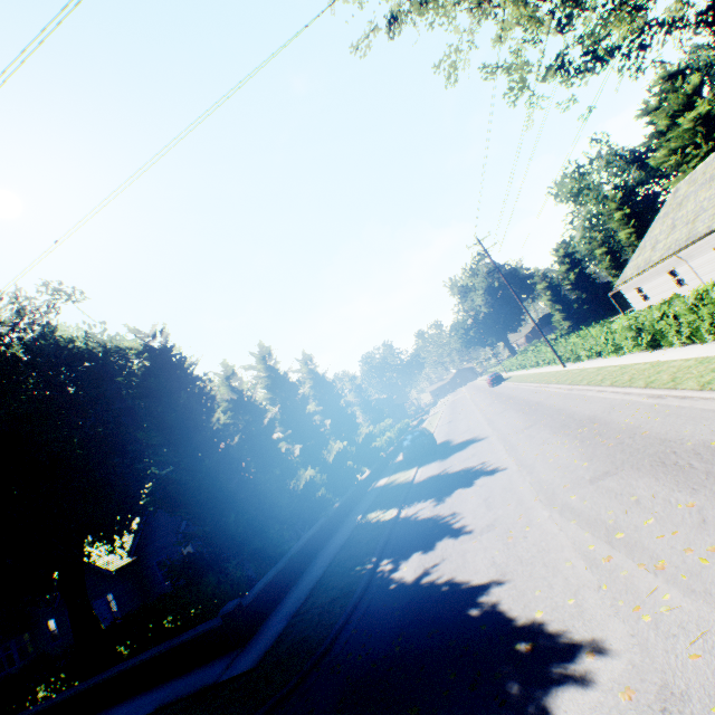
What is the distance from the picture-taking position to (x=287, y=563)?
11656mm

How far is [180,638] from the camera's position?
30.7 ft

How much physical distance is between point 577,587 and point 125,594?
989 inches

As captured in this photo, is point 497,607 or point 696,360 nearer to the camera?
point 497,607

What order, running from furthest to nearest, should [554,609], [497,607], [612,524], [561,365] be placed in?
[561,365], [612,524], [497,607], [554,609]

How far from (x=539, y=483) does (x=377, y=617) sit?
4861mm

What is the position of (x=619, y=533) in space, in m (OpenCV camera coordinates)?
(3.83, 2.57, 5.23)

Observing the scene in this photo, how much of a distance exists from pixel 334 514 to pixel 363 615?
30.4ft

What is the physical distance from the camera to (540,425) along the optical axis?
1414cm

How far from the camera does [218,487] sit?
1223cm

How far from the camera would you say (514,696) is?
3.70 m

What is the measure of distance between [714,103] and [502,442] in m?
55.9

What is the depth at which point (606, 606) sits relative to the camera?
4.17 m

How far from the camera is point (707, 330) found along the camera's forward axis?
465 inches

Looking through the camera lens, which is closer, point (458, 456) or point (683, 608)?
point (683, 608)

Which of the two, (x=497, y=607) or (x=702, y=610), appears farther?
(x=497, y=607)

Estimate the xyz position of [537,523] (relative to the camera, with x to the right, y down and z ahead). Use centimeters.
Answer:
(346, 318, 686)

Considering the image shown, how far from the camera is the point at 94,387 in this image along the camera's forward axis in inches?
611

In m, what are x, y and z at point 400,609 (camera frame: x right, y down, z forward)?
(0.79, 4.60, 6.53)

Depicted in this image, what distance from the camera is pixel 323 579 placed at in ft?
33.2

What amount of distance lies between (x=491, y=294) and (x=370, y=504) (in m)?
65.9

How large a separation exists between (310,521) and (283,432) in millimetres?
6063

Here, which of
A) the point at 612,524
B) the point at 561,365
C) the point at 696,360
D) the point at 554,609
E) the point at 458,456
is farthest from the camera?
the point at 561,365
